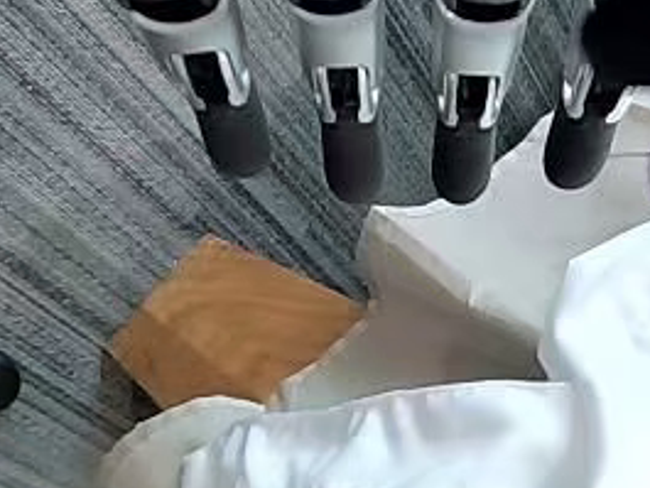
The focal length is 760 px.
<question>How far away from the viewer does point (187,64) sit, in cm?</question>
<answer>14.9 cm</answer>
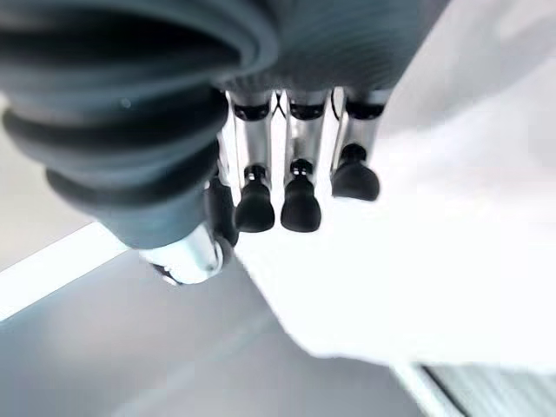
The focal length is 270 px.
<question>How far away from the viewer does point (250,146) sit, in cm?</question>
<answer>13.0 cm</answer>
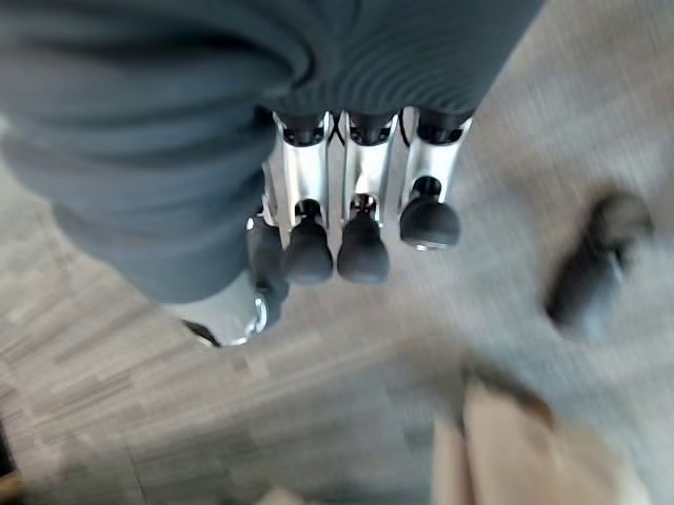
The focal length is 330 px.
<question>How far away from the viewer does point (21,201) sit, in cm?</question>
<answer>104.4 cm</answer>
